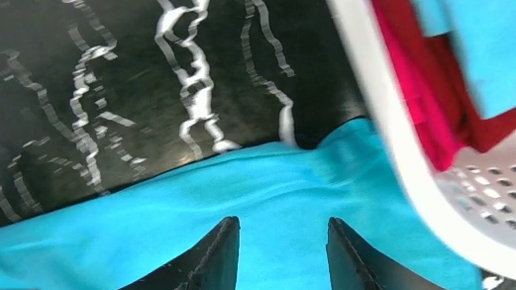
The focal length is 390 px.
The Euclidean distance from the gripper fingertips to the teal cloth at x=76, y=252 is 16.3cm.
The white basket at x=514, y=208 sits 10.1cm from the gripper's fingertips.
